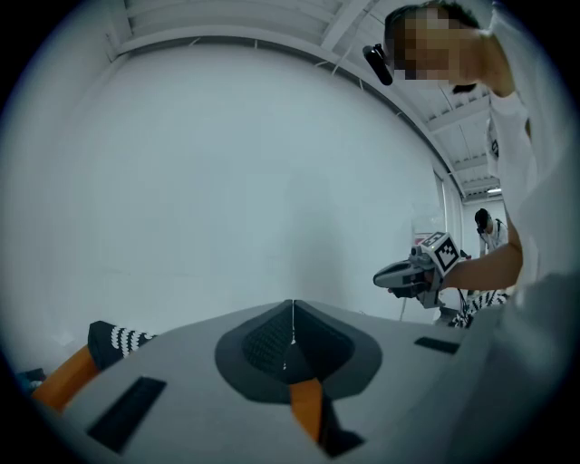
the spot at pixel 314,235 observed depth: 26 inches
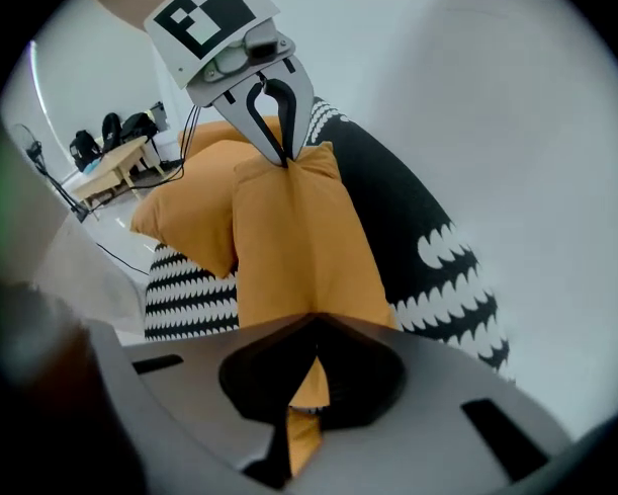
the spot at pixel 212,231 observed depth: 12 inches
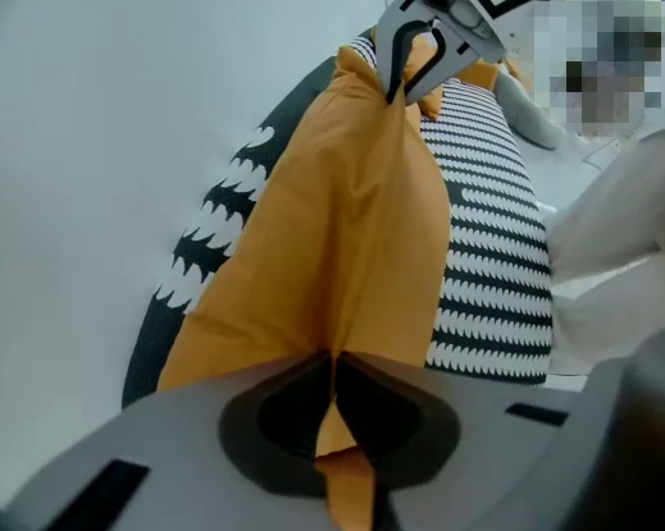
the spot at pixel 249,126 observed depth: 9 inches
